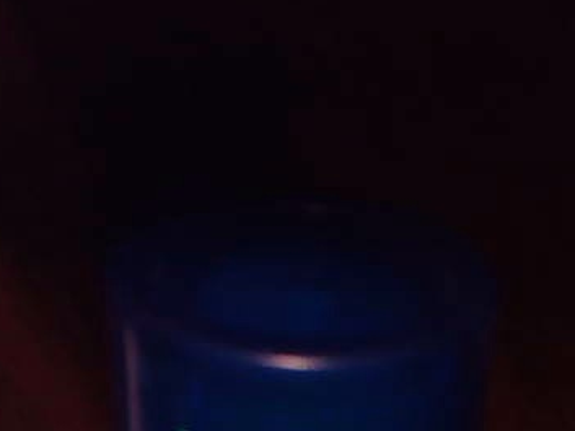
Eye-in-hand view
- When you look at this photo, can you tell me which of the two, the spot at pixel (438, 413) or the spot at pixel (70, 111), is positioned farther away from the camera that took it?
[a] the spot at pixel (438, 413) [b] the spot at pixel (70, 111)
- b
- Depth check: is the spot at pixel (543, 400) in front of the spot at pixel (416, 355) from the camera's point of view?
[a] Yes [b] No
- b
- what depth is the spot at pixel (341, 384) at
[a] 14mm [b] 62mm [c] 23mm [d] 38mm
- b
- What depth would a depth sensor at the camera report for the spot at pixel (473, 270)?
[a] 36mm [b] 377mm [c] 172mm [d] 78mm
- d
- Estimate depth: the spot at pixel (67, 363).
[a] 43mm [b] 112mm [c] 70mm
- b
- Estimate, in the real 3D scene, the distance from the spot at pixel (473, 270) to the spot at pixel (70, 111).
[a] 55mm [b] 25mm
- a
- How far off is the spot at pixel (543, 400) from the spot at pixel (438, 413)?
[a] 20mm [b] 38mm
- b
